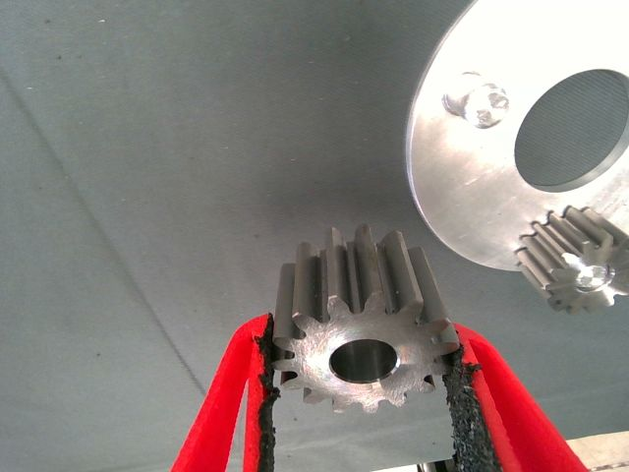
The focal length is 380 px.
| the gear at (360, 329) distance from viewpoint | 0.082 m |
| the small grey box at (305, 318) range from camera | not in view |
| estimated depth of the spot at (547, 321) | 0.217 m |
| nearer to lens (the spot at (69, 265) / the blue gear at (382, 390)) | no blue gear in this image |
